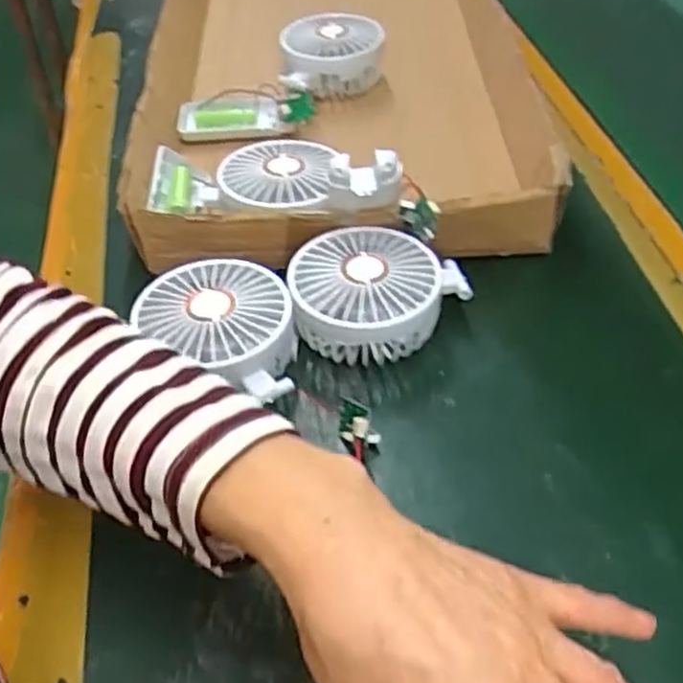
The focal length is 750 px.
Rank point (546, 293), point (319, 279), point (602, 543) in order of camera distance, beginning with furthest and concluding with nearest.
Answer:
point (546, 293), point (319, 279), point (602, 543)

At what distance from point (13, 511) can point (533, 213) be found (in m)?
0.34

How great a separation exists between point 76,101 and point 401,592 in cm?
60.0

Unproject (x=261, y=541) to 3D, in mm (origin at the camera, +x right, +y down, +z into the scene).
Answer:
(-26, 64, 237)

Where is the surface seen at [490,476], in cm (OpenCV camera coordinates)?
(7.6, 6.9, 37.8)

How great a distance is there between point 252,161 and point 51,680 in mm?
337

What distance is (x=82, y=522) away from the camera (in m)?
0.38

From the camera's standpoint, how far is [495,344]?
0.45 m

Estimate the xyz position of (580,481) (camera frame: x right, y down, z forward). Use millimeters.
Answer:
(121, 70, 373)

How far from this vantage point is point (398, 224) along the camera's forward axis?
0.46 meters

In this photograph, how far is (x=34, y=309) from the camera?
30.1 centimetres

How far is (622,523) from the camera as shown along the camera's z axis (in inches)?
13.89

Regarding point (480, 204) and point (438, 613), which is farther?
point (480, 204)

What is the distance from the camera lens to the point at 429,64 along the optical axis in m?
0.75

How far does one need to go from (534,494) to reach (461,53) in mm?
498

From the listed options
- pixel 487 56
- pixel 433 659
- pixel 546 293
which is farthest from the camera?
pixel 487 56

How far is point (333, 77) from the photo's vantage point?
642mm

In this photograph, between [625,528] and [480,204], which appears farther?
[480,204]

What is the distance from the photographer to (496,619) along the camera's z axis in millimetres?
239

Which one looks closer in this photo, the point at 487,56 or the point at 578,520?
the point at 578,520

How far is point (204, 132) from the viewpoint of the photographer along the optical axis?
612mm

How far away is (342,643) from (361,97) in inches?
21.09

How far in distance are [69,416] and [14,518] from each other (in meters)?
0.12
